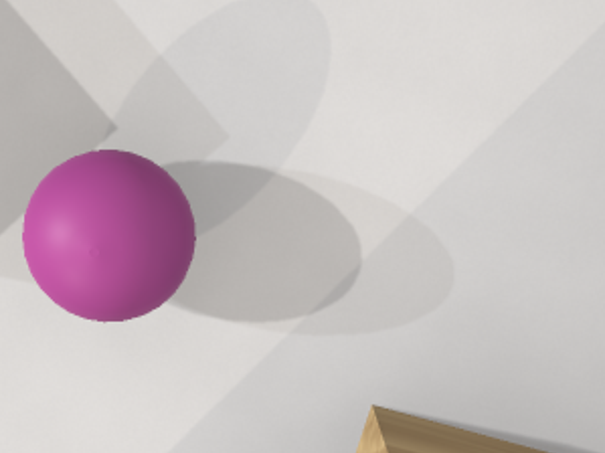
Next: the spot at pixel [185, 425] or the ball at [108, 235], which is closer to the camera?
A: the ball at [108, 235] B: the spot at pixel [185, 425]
A: the ball at [108, 235]
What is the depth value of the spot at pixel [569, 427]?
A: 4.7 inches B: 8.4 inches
B: 8.4 inches
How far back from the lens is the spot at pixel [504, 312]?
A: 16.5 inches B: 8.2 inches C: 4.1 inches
B: 8.2 inches
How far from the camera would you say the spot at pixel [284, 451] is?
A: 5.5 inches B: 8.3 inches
B: 8.3 inches
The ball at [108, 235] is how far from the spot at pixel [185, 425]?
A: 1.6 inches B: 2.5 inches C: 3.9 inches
B: 2.5 inches
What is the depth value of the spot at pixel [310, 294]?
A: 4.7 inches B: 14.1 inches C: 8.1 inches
C: 8.1 inches
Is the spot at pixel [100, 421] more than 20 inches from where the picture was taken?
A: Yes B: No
B: No
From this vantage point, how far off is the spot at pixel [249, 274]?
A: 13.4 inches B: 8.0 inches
B: 8.0 inches
